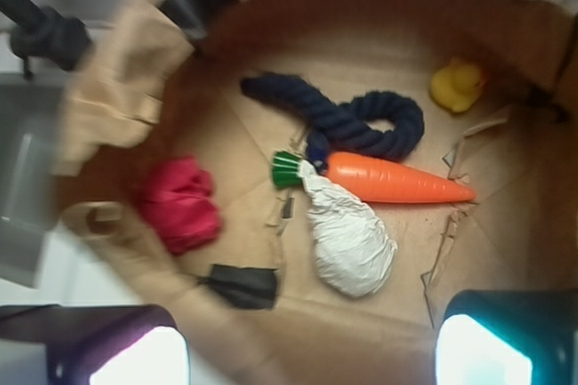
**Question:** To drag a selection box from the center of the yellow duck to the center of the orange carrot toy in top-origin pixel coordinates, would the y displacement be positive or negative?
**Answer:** Positive

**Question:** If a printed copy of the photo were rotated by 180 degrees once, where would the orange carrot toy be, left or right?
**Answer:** Left

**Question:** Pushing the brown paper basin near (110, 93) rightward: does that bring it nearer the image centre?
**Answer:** Yes

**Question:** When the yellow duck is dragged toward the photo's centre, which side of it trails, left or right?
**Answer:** Right

